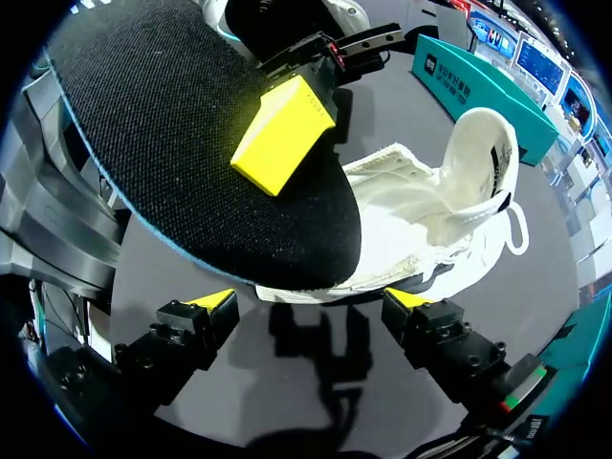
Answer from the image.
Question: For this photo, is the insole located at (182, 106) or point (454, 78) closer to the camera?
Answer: The insole located at (182, 106)

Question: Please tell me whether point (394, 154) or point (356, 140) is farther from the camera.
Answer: Point (356, 140)

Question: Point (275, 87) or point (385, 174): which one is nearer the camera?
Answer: Point (275, 87)

